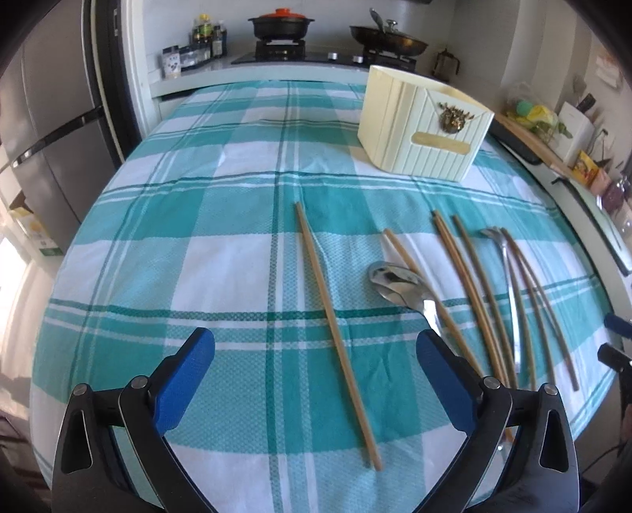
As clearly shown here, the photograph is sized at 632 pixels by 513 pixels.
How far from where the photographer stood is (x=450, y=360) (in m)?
0.08

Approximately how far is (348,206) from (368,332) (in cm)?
13.2

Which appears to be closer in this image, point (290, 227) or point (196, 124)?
point (290, 227)

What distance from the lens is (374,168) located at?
0.30 metres

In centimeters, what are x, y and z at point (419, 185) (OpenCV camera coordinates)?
(13.6, -9.8, 28.5)

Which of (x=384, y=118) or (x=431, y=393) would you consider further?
(x=384, y=118)

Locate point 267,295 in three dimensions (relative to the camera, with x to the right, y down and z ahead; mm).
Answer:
(-35, 26, 179)

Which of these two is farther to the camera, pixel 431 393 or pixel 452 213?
pixel 452 213

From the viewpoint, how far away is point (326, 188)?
0.856 feet

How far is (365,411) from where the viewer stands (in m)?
0.13

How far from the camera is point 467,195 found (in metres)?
0.29

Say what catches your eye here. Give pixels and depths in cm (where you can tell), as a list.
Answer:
- cream utensil holder [422,126]: 23.8 cm
- bigger spoon [399,282]: 19.4 cm
- slim spoon [504,248]: 23.5 cm
- teal checked tablecloth [189,245]: 20.1 cm
- red-lidded pot [281,23]

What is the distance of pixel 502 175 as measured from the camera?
356 mm

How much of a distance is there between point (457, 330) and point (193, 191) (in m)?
0.29

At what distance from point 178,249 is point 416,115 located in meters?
0.29

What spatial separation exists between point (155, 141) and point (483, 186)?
56.5 cm

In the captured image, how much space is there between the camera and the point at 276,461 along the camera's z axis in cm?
10.9

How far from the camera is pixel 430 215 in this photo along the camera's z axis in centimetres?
25.0
